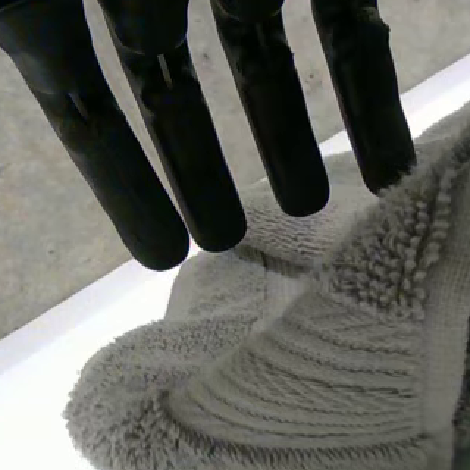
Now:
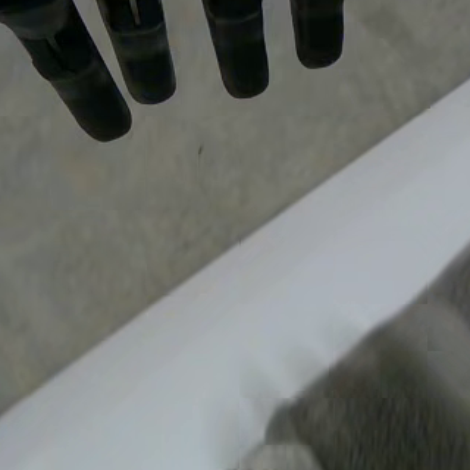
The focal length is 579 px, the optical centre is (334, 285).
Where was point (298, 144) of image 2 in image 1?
[84, 234]
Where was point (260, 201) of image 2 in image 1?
[40, 289]
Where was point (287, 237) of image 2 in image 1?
[48, 327]
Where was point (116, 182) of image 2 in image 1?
out of view
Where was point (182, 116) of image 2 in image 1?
out of view
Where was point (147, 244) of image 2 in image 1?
out of view
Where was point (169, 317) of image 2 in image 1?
out of view
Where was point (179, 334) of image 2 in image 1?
out of view
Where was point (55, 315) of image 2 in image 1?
out of view
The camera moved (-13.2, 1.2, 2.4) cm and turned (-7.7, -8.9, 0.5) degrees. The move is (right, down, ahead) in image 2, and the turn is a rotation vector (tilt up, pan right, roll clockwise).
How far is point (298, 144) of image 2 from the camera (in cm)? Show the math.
In image 1: (84, 234)
Lens distortion: small
Without the rotation = (84, 234) rotated by (7.7, 8.9, -0.5) degrees = (180, 161)
Shift in x = 180 − 298 = -118 px
Pixels from centre = 180 − 334 = -154 px
Depth = (focal length × move right − pixels from centre × move ahead) ÷ shift = (579 × (-13.2) − (-154) × 2.4) ÷ (-118) = (-7642.8 − (-369.6)) ÷ (-118) = -7273.2 ÷ (-118) = 61.6 cm
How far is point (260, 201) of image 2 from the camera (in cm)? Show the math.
In image 1: (40, 289)
Lens distortion: small
Without the rotation = (40, 289) rotated by (7.7, 8.9, -0.5) degrees = (144, 215)
Shift in x = 144 − 260 = -116 px
Pixels from centre = 144 − 334 = -190 px
Depth = (focal length × move right − pixels from centre × move ahead) ÷ shift = (579 × (-13.2) − (-190) × 2.4) ÷ (-116) = (-7642.8 − (-456)) ÷ (-116) = -7186.8 ÷ (-116) = 62.0 cm
